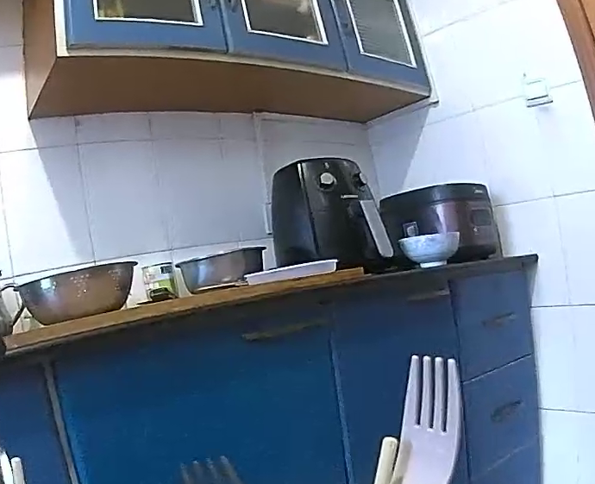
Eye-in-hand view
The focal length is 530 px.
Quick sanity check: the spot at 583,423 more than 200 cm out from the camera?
No.

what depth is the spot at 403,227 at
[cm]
140.3 cm.

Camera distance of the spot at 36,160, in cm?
113.7 cm.

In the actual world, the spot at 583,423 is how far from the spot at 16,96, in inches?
67.4 in.

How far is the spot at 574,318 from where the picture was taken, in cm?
130.8 cm.

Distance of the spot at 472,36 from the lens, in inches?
58.8 in.

